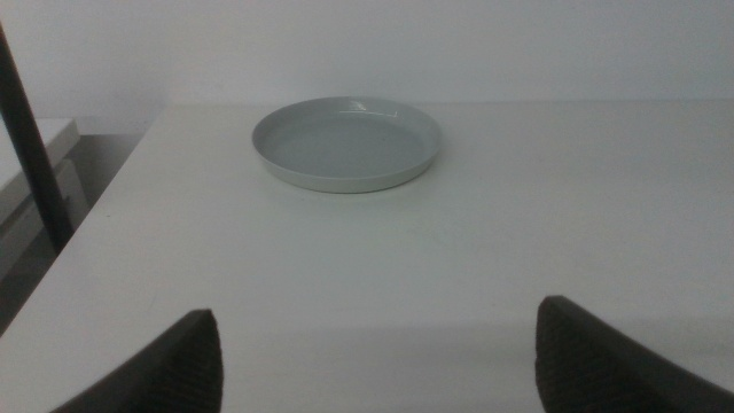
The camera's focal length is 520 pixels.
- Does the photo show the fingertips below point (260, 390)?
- no
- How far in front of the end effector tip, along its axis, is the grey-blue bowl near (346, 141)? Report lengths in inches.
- about 16.4 inches
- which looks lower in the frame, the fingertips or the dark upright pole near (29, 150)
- the fingertips
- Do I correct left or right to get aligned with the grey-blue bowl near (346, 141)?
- left
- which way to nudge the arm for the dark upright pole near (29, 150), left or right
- left
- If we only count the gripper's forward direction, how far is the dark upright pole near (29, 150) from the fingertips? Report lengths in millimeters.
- about 261 millimeters
